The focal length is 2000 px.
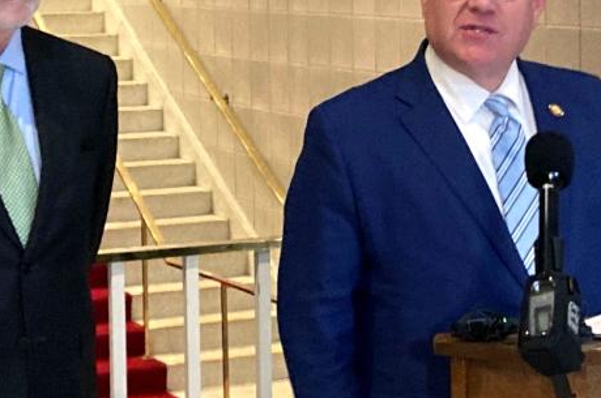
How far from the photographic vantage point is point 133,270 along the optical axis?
369 inches

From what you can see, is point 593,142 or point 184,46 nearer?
point 593,142

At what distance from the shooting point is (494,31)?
2.88m

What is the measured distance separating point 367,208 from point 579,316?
429 mm

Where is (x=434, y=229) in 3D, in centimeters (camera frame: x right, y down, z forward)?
(19, 4, 290)

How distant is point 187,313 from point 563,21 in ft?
10.8

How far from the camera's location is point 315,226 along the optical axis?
290 cm

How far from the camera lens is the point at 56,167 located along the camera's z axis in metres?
3.30

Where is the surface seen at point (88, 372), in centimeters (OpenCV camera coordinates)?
(-36, 30, 340)

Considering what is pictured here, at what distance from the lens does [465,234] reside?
114 inches

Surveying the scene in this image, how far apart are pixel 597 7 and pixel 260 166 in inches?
110

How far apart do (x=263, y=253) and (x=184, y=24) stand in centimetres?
623

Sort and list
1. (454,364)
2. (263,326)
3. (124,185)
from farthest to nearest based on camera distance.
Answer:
1. (124,185)
2. (263,326)
3. (454,364)

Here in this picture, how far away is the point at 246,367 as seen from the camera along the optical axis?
28.5ft

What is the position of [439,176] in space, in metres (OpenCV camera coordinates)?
(0.20, -0.03, 2.92)

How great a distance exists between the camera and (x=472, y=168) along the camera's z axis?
2.92 metres

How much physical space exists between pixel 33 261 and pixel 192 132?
6.89 metres

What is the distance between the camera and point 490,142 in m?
2.98

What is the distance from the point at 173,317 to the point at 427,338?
600 cm

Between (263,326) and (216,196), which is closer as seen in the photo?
(263,326)

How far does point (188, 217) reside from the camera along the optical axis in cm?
986

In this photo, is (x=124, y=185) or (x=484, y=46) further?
(x=124, y=185)

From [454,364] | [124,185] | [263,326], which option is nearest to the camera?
[454,364]
